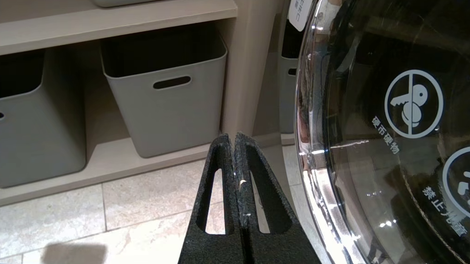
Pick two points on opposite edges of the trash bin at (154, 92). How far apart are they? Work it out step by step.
True span ≈ 22.7 cm
Edge pixels: (115, 100), (223, 79)
Span in pixels = √((223 − 115)² + (100 − 79)²) = 110 px
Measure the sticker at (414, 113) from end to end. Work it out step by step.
True span ≈ 5.1 cm
Edge pixels: (414, 70), (414, 138)
Span in pixels = 138 − 70 = 68 px
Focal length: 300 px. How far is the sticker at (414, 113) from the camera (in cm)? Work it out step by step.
Distance from the camera = focal length × true span ÷ span in pixels = 300 × 5.1 ÷ 68 = 22.5 cm
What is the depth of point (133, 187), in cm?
79.4
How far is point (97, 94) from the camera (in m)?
0.914
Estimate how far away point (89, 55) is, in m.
0.911
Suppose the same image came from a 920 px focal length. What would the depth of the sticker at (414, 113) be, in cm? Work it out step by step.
Distance from the camera = focal length × true span ÷ span in pixels = 920 × 5.1 ÷ 68 = 69.0 cm
